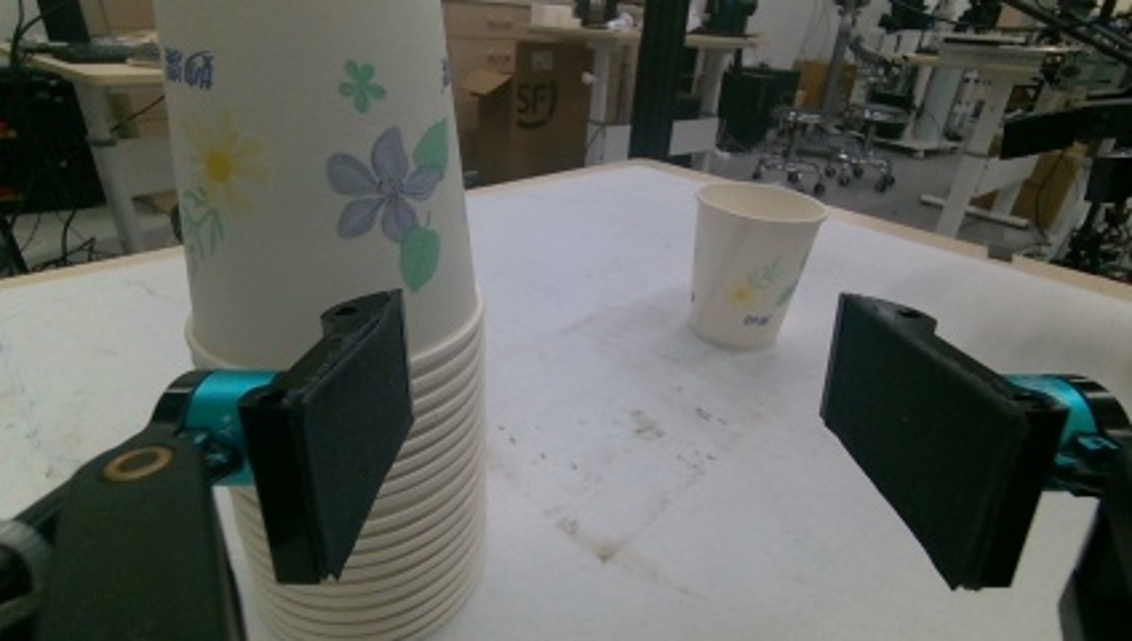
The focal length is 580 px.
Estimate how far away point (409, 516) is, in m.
0.149
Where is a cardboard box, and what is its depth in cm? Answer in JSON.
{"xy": [532, 100], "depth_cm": 255.1}
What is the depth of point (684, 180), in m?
0.669
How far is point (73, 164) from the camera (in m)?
2.097
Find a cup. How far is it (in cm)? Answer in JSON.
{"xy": [751, 300], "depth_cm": 31.4}
